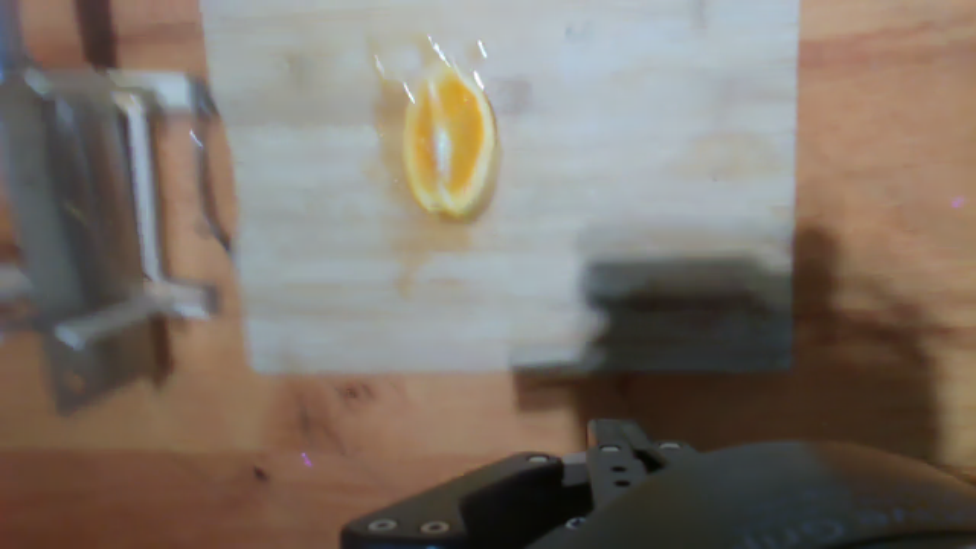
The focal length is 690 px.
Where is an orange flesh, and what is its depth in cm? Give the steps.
Position in the image: (455, 116)
Opposite edges: (417, 132), (482, 138)
Size in pixels = √((482 − 417)² + (138 − 132)²) = 65 px
Physical size ≈ 3.6 cm
Depth = focal length × physical size / size in pixels = 690 × 3.6 / 65 = 38.2 cm
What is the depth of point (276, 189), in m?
0.419
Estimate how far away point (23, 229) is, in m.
0.352
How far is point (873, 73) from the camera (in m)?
0.380
